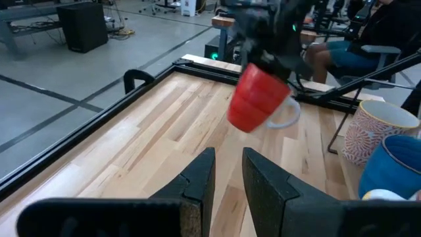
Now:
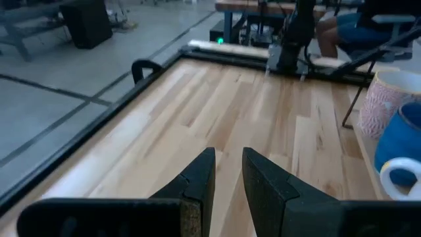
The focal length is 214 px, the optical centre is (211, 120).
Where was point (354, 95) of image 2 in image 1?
[340, 120]
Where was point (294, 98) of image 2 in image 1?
[282, 119]
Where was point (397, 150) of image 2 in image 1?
[378, 179]
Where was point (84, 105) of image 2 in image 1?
[71, 109]
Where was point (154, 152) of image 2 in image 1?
[139, 165]
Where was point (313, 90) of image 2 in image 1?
[301, 113]
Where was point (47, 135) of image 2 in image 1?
[29, 137]
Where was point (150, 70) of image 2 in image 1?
[142, 81]
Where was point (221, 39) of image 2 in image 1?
[215, 55]
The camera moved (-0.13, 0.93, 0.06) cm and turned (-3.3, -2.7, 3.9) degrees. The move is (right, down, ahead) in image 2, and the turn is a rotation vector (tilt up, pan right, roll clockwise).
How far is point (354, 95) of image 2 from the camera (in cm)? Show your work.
Same point in image 1: (340, 120)
Lens distortion: small
Corrected for the turn = (340, 120) rotated by (3.3, 2.7, -3.9) degrees = (354, 98)
Disparity in y = 98 − 95 = 3 px, too small to triangulate
Depth ≈ 59.0 cm
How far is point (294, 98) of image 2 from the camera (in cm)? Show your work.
Same point in image 1: (282, 119)
Lens distortion: small
Corrected for the turn = (282, 119) rotated by (3.3, 2.7, -3.9) degrees = (293, 101)
Disparity in y = 101 − 98 = 3 px, too small to triangulate
Depth ≈ 57.4 cm
